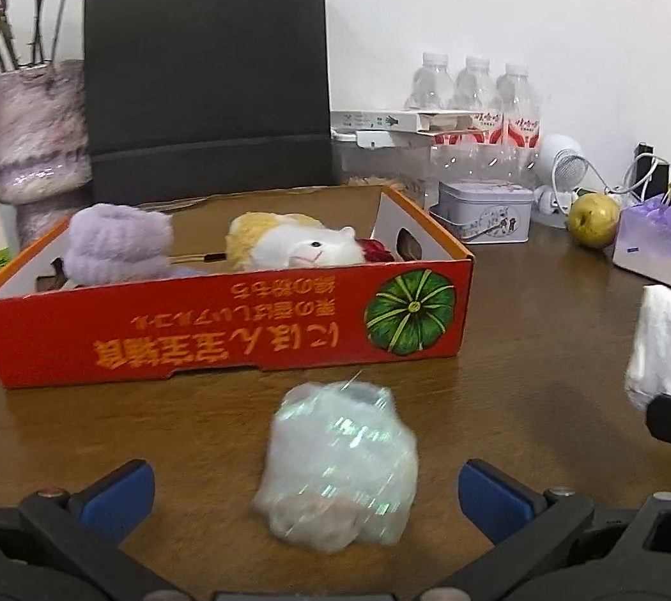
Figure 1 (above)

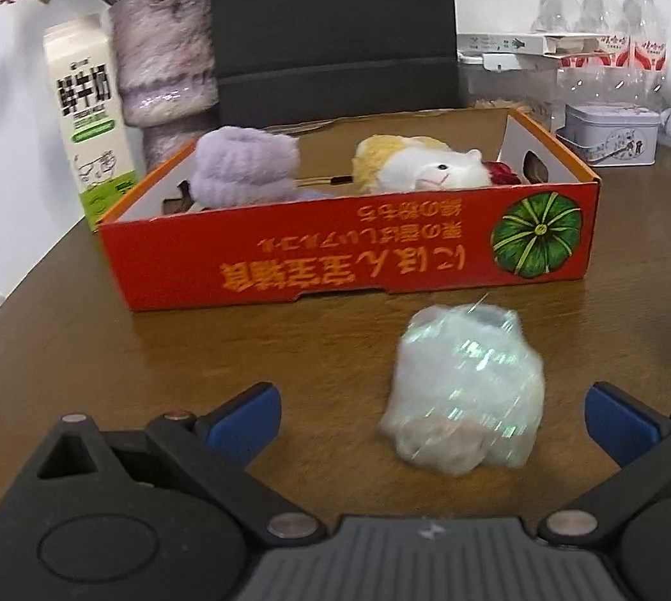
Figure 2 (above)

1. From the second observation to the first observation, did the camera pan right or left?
right
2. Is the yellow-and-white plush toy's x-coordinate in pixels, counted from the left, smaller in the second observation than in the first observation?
no
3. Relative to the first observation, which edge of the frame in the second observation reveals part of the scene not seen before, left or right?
left
